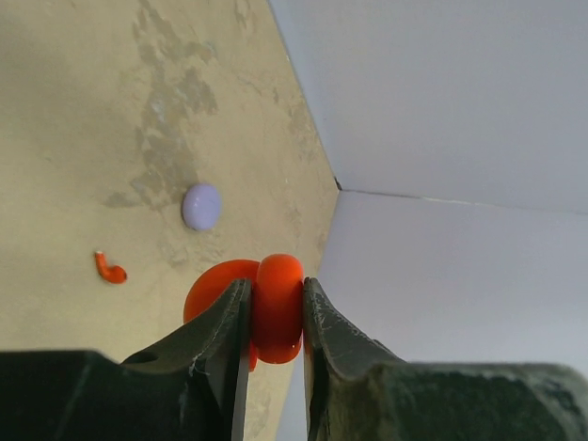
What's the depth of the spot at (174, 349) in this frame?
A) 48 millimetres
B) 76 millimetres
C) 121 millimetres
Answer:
B
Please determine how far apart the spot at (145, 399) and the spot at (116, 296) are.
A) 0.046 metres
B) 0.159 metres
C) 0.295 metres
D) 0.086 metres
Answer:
C
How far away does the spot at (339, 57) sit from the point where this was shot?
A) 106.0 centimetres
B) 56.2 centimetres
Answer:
B
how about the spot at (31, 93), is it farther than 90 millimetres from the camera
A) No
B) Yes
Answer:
B
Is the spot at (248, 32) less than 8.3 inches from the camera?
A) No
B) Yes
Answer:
A
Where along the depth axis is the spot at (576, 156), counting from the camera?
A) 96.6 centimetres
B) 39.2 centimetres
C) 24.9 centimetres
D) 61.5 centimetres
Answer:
D
